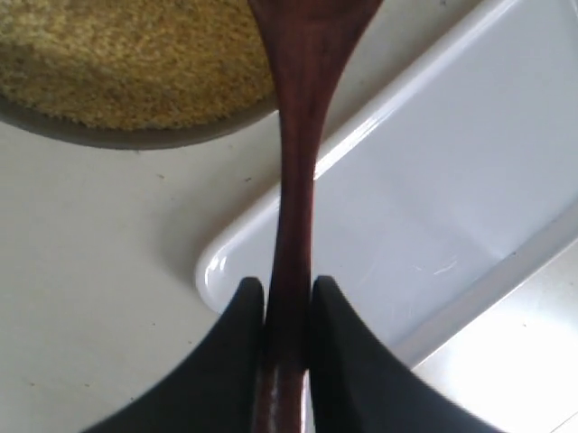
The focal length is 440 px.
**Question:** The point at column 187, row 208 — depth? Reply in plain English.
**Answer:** The distance between the lens and the point at column 187, row 208 is 0.226 m.

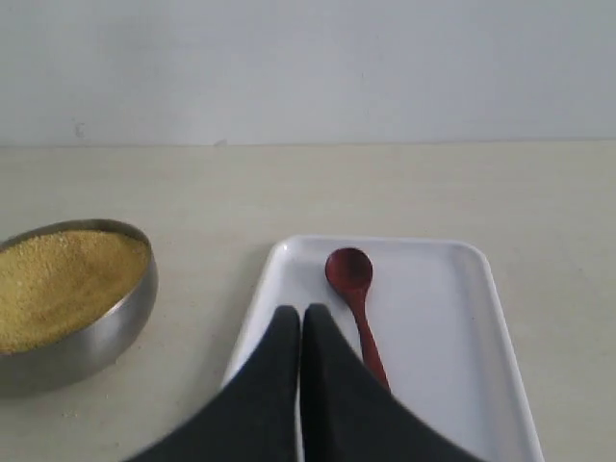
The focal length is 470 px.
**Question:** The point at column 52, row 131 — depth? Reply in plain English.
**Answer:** The distance between the lens and the point at column 52, row 131 is 0.716 m.

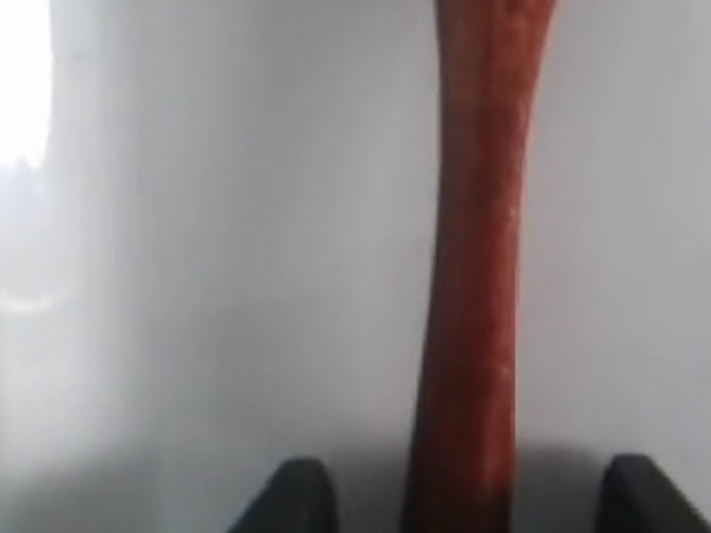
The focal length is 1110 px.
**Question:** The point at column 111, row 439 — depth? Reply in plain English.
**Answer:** The distance between the lens and the point at column 111, row 439 is 0.129 m.

